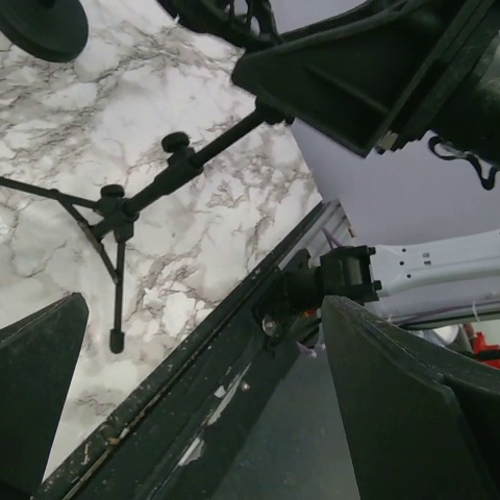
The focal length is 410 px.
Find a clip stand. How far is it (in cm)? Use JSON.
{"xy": [48, 28], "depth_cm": 41.1}
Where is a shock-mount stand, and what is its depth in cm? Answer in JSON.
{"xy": [120, 210], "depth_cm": 35.8}
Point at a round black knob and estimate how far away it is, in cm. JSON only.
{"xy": [113, 192], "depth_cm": 36.4}
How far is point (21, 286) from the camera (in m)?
0.347
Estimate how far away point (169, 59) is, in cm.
56.6
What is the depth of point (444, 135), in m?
0.228
